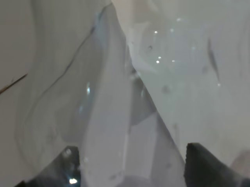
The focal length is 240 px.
Which lies at the greater depth: the point at 242,103 or the point at 223,15? the point at 242,103
Report the point-to-point distance between the point at 242,103 and the point at 202,18. 8.3 cm
What distance is the point at 249,79 from the camera at? 19.1 cm
